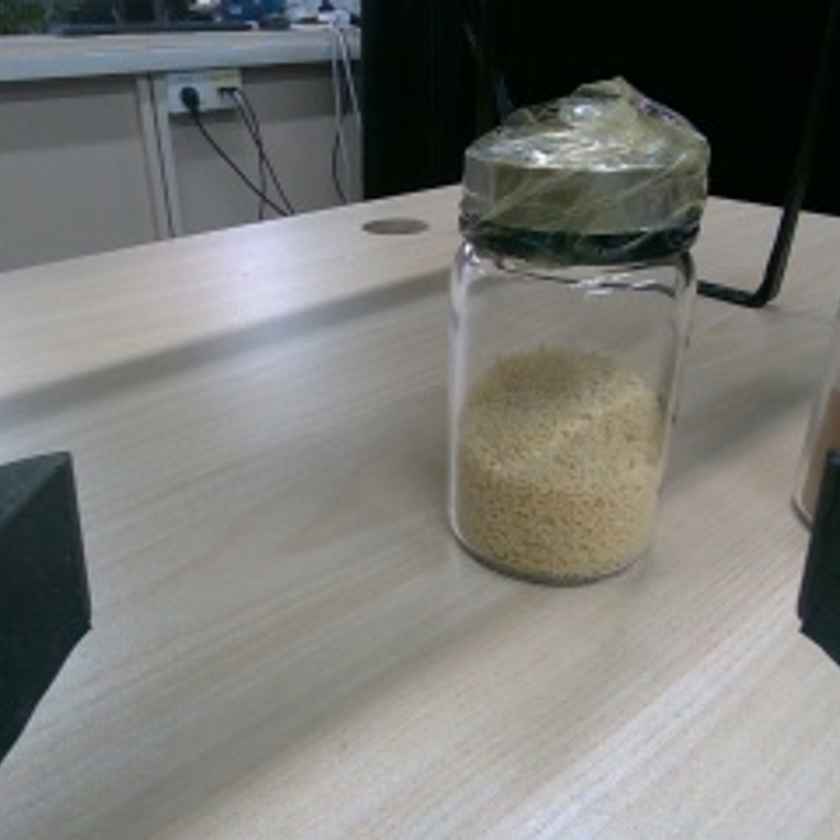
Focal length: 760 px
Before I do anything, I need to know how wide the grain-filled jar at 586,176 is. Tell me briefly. My estimate is 0.06 m.
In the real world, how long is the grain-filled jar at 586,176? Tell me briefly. It's 0.12 m long.
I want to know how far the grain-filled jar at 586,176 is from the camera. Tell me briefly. Its depth is about 0.15 m.
